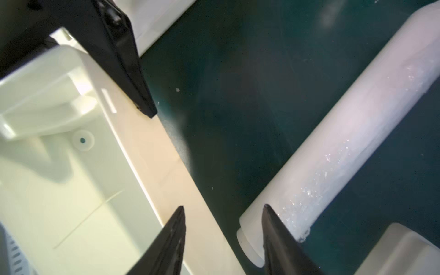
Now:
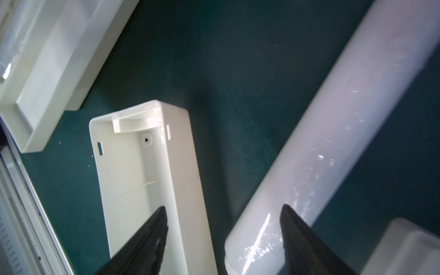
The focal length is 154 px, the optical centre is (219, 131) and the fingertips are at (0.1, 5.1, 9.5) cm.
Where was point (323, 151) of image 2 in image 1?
[332, 156]
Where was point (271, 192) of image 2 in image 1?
[283, 184]
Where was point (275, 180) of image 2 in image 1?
[288, 175]
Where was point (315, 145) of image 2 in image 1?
[326, 151]
